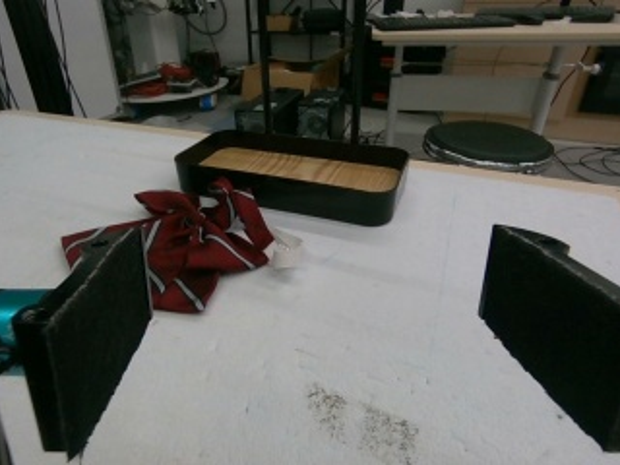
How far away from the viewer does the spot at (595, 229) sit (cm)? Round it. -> 33 centimetres
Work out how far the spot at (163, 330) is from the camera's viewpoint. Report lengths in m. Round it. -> 0.23 metres
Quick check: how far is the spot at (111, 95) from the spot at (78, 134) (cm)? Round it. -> 223 centimetres
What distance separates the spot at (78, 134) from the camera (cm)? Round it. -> 53 centimetres
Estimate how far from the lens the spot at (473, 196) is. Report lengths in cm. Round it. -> 38 centimetres
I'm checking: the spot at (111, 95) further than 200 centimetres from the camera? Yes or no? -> yes
